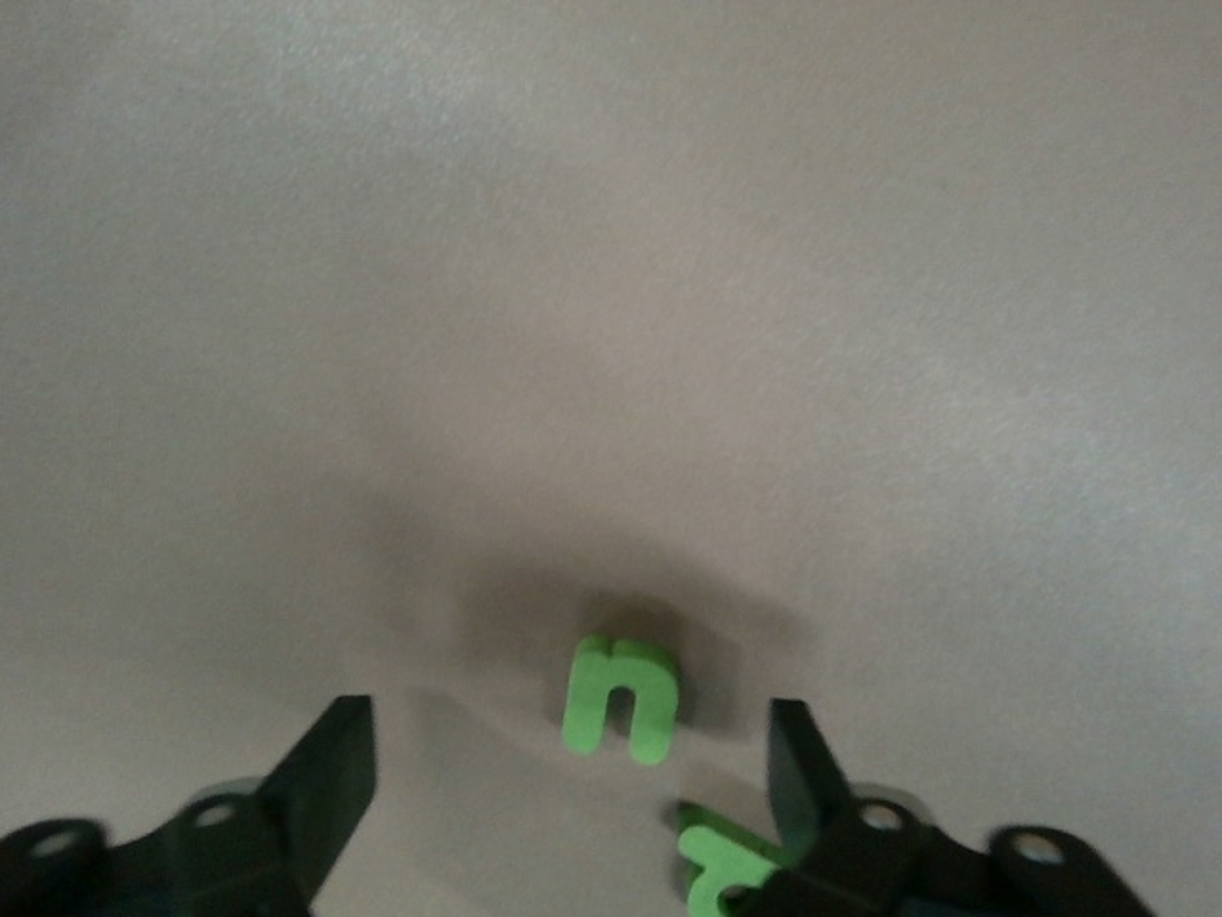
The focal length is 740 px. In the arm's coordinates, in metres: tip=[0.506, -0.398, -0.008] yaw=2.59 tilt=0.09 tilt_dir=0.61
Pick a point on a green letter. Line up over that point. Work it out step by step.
Green letter: at (608, 663)
Going straight down, the gripper lands at: (571, 744)
Error right in the image ≈ 0.009 m
Error up in the image ≈ 0.023 m
Image right, in the arm's axes = (cos(yaw), sin(yaw)) = (cos(2.59), sin(2.59)) = (-0.852, 0.524)
Image up, in the arm's axes = (-sin(yaw), cos(yaw)) = (-0.524, -0.852)
Move = error right * image right + error up * image up = 0.009 * (-0.852, 0.524) + 0.023 * (-0.524, -0.852) = (-0.020, -0.015) m
New position = tip + move = (0.506, -0.398) + (-0.020, -0.015) = (0.486, -0.413) m
Distance to move = sqrt((-0.020)^2 + (-0.015)^2) = 0.025 m
Lined up before the move (within 0.02 m)? 0.025 >= 0.02, so no
